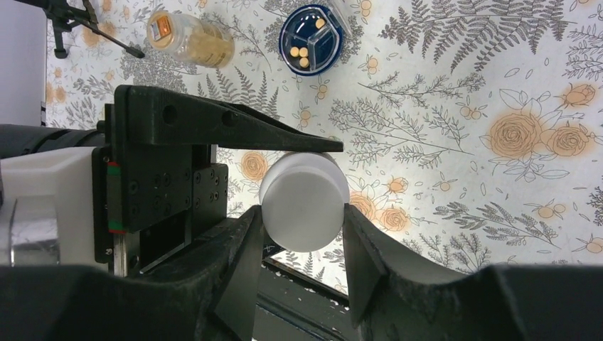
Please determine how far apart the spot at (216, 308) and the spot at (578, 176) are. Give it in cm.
33.2 cm
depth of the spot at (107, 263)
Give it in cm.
13.4 cm
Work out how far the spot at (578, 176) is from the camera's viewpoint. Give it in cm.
27.1 cm
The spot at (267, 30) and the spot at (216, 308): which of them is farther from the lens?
The spot at (267, 30)
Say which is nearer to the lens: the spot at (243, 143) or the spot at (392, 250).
The spot at (392, 250)
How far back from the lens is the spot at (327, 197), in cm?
14.1 cm
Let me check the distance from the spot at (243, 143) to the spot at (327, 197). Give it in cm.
5.2 cm
